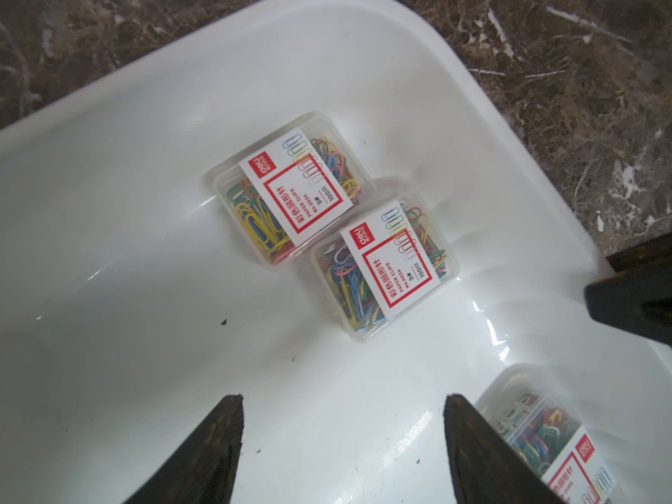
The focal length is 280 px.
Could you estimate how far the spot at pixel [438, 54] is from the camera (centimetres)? The depth of the spot at pixel [438, 54] is 11.5cm.
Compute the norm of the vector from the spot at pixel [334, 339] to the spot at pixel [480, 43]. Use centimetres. A straight line from the spot at pixel [334, 339] to the spot at pixel [480, 43] would be 22.4cm long.
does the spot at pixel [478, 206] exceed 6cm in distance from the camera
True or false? true
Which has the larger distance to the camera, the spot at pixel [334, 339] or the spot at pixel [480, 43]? Of the two, the spot at pixel [334, 339] and the spot at pixel [480, 43], the farther is the spot at pixel [480, 43].
